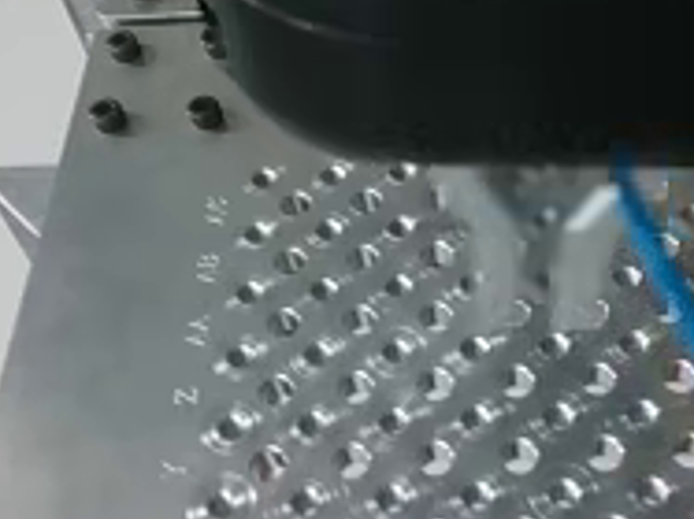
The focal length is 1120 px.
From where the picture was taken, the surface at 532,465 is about 261mm away.
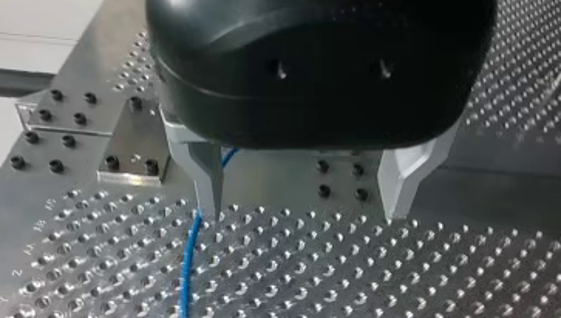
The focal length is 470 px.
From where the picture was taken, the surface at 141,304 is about 289mm away.
